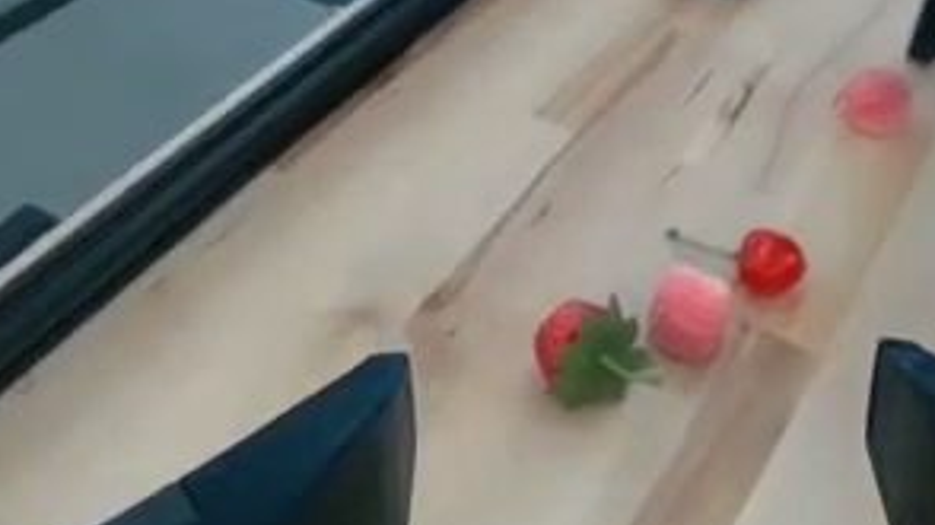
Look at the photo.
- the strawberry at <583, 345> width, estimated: 3.3 cm
